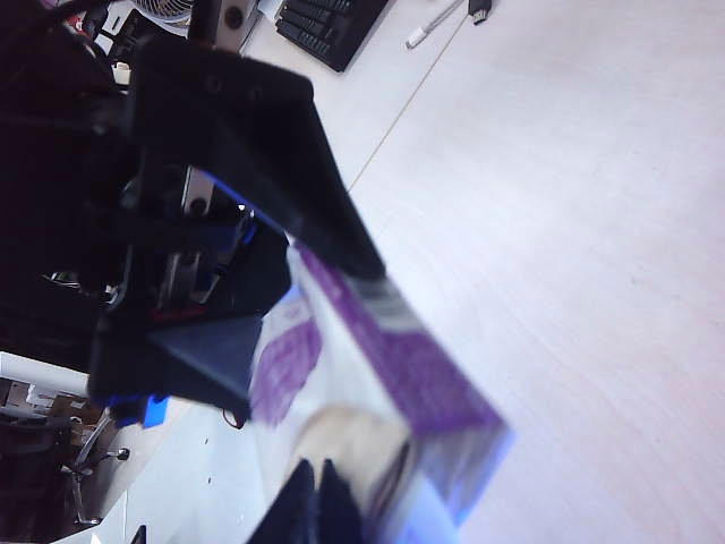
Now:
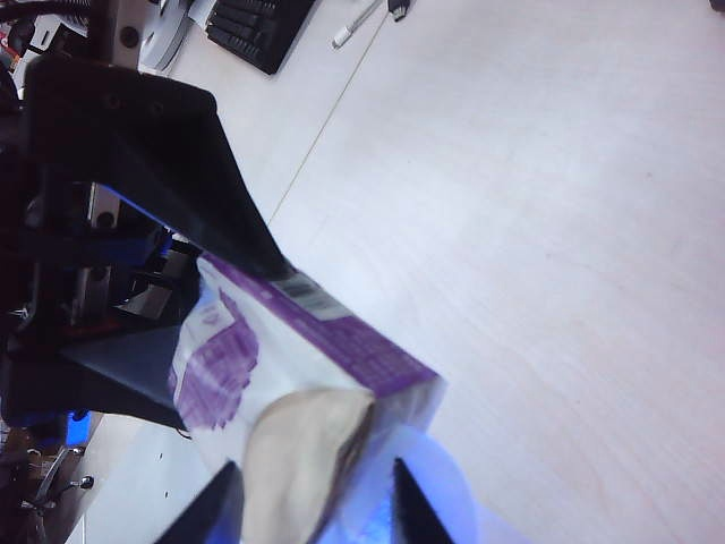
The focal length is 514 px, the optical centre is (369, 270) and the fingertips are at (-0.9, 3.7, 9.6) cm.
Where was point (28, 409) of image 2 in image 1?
[114, 389]
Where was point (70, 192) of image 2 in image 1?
[163, 175]
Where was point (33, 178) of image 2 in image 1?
[131, 160]
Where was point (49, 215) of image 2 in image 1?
[144, 198]
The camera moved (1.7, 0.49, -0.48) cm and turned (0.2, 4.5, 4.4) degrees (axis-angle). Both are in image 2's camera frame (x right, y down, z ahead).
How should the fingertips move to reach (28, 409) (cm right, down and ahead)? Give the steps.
Match in image 1: (114, 389)
Lens distortion: small
Without the rotation = (114, 389) rotated by (-0.2, -4.5, -4.4) degrees = (72, 418)
Shift in x = 72 − 28 = 44 px
Pixels from centre = 72 − 369 = -297 px
Depth = (focal length × move right − pixels from centre × move ahead) / shift = (514 × 1.7 − (-297) × (-0.48)) / 44 = (873.8 − 142.56) / 44 = 731.24 / 44 = 16.6 cm
Right of the camera = (x − centre x) × depth / focal length = (28 − 369) × 16.6 / 514 = -11.0 cm
Down from the camera = (y − centre y) × depth / focal length = (409 − 270) × 16.6 / 514 = 4.5 cm
From the fingertips = (right, down, depth) − fingertips = (-11.0, 4.5, 16.6) − (-0.9, 3.7, 9.6) = (-10.1, 0.8, 7.0) cm
Would the fingertips close on that exact spot? no
